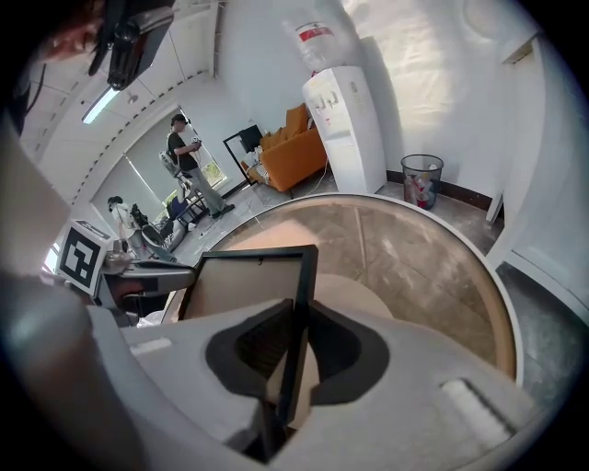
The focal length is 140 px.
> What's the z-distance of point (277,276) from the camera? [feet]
0.4
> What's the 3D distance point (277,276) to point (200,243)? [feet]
7.8
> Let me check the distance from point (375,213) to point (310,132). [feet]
4.4
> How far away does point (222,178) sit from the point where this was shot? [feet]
10.8
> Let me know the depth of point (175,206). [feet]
9.2
